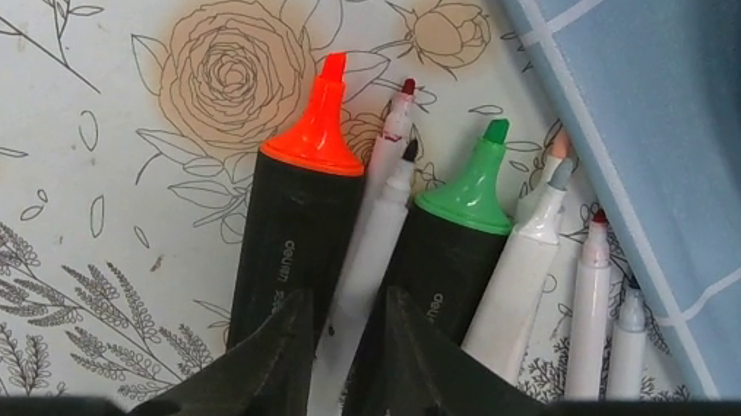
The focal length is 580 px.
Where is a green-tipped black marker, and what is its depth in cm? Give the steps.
Position in the image: (456, 229)
Opposite edges: (392, 259), (481, 296)
Size in the image = √((481 − 392)² + (296 − 259)²) = 96 px
Actual size ≈ 2.6 cm
Distance from the camera = focal length × actual size ÷ size in the image = 580 × 2.6 ÷ 96 = 15.7 cm
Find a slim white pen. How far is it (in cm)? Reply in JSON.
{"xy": [371, 254], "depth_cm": 14.9}
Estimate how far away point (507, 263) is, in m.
0.14
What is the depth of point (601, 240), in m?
0.15
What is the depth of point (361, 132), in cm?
15.3
